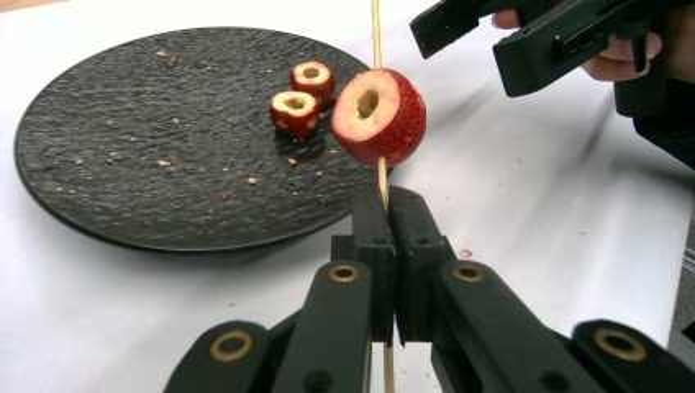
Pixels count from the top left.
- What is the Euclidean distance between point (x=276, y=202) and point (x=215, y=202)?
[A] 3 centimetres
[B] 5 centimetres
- A
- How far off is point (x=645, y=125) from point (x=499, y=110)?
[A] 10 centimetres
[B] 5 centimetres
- A
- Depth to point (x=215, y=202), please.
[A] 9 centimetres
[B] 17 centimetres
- B
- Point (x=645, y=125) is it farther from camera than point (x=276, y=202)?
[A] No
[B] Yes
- B
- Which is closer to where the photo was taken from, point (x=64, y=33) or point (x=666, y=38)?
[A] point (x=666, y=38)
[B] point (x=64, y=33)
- A
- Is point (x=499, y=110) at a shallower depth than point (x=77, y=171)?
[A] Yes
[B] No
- B
